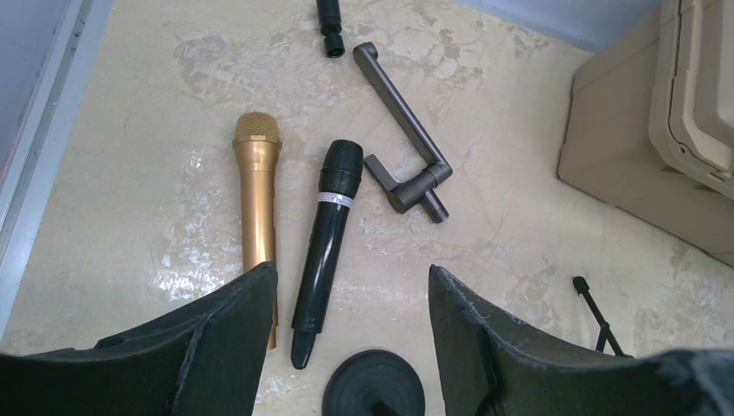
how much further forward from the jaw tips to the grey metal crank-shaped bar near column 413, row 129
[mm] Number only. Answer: 290
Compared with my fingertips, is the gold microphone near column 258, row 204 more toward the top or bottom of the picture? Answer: top
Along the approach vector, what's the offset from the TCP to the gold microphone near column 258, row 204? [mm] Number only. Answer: 165
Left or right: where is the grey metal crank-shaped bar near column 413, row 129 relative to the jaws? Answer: right
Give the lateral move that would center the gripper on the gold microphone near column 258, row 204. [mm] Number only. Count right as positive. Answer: -102
